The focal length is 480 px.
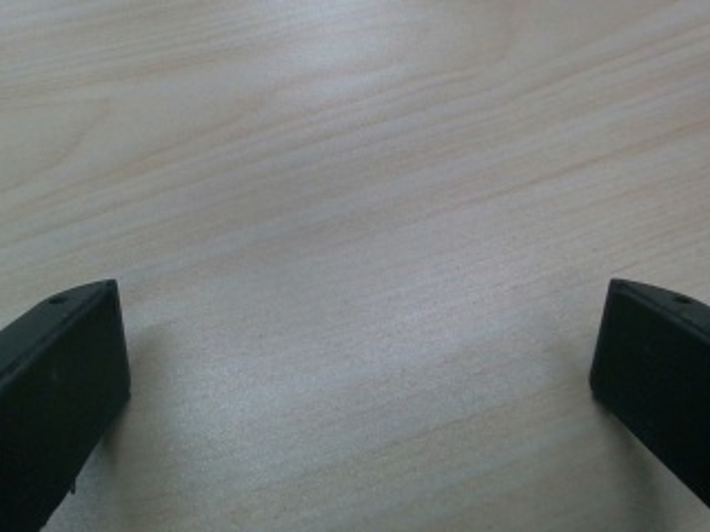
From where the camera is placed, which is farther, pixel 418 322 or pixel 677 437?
pixel 418 322

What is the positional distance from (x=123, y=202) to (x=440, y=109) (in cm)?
9.4

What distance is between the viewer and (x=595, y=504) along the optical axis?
0.103m

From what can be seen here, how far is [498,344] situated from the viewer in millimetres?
116

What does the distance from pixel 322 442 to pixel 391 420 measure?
0.016 metres

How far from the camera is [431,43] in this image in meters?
0.158

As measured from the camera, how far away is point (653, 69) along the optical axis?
0.524 feet

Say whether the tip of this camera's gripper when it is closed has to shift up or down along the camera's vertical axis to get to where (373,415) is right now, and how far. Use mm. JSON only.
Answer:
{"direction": "down", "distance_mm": 25}

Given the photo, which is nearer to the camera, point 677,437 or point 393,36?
point 677,437

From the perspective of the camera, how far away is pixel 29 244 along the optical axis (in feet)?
0.380

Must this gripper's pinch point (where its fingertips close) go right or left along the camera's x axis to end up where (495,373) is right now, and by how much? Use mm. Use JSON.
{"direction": "right", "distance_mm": 33}

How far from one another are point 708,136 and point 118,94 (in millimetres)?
174

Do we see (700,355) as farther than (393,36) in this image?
No

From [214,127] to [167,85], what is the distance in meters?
0.023

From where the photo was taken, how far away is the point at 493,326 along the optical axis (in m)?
0.118

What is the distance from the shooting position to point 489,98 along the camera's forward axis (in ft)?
0.488

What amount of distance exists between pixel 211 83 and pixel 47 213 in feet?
0.201

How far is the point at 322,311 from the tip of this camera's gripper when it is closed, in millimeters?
8

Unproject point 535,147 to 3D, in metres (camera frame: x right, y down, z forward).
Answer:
(0.051, -0.034, 0.142)

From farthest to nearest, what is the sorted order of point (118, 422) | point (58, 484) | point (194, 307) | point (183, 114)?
point (183, 114)
point (194, 307)
point (118, 422)
point (58, 484)

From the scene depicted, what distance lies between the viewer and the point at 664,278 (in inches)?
5.00

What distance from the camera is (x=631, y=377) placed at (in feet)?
0.281

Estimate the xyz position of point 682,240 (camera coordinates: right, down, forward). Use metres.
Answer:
(0.084, -0.007, 0.132)

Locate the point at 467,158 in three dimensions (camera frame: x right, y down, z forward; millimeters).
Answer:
(31, -30, 138)

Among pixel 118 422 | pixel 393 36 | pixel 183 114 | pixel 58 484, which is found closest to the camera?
pixel 58 484

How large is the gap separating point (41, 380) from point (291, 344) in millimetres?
57

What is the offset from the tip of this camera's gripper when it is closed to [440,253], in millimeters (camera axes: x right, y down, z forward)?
(22, -11, 11)
